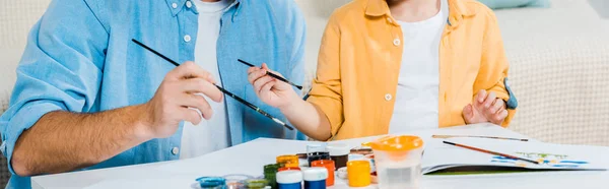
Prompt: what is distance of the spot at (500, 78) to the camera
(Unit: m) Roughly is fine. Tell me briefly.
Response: The spot at (500, 78) sits 2.3 meters from the camera.

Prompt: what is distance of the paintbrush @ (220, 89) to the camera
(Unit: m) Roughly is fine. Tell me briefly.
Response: The paintbrush @ (220, 89) sits 1.8 meters from the camera.

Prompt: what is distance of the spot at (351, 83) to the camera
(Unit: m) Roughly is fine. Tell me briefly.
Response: The spot at (351, 83) sits 2.2 meters from the camera.

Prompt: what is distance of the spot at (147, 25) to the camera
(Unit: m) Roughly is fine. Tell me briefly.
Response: The spot at (147, 25) sits 2.1 meters from the camera.

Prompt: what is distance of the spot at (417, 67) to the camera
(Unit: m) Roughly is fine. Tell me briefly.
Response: The spot at (417, 67) sits 2.3 meters from the camera.

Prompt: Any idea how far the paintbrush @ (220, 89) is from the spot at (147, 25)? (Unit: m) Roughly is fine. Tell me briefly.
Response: distance from the paintbrush @ (220, 89) to the spot at (147, 25) is roughly 0.3 meters

